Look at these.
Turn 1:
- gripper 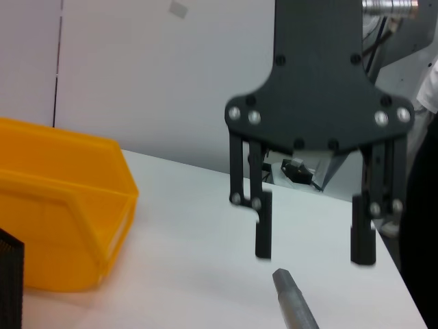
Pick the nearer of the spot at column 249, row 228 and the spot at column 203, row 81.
the spot at column 249, row 228
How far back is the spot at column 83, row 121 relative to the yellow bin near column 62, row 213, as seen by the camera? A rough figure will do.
44 cm
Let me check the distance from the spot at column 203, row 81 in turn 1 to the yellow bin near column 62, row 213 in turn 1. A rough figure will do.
47 cm
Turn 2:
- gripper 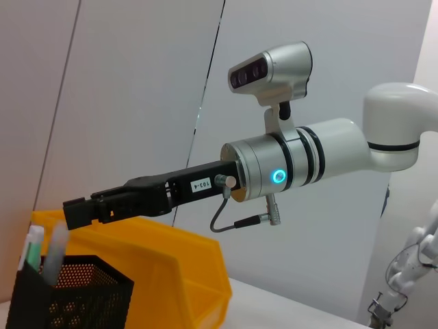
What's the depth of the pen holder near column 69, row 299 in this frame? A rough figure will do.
32 cm
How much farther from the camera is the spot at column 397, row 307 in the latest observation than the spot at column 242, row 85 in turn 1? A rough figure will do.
97 cm
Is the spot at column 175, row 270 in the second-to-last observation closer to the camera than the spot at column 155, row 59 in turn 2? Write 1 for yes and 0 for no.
1
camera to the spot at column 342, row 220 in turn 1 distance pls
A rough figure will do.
70 cm
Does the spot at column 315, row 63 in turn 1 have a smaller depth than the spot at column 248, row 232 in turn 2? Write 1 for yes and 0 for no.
1
